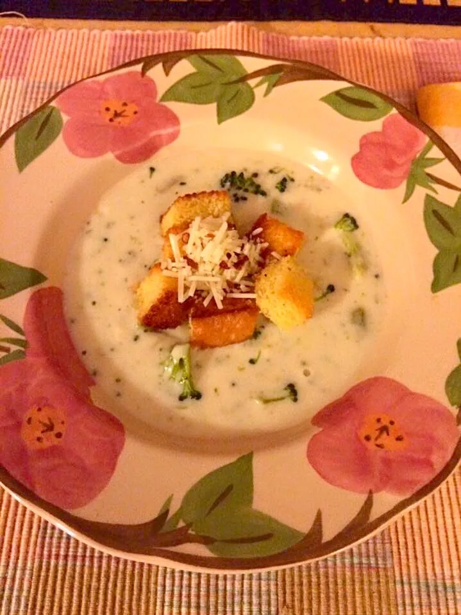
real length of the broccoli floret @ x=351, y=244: 3.1 cm
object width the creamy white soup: 14.5 cm
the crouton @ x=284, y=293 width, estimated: 2.6 cm
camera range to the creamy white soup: 39.1 cm
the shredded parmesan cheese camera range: 38.9 cm
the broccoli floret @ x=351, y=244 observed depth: 42.1 cm
